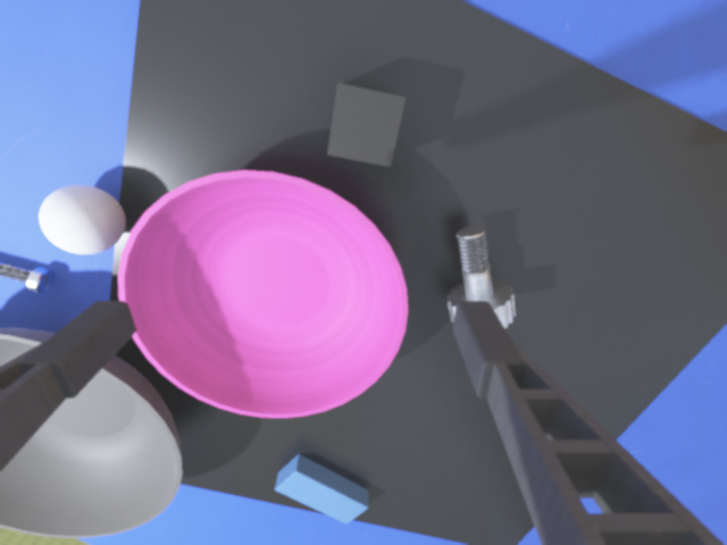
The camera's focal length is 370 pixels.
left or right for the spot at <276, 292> left
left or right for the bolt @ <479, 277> right
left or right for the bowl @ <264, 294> left
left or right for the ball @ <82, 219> left
